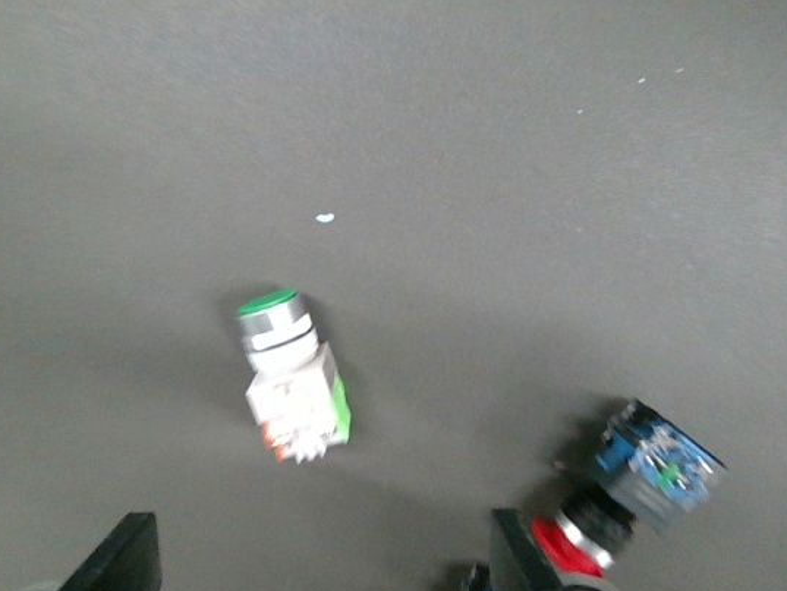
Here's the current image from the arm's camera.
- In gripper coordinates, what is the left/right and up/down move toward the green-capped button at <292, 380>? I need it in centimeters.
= 1.6 left, 4.0 up
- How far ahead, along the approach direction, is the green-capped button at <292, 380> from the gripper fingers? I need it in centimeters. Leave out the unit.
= 5.2
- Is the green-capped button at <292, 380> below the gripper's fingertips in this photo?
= no
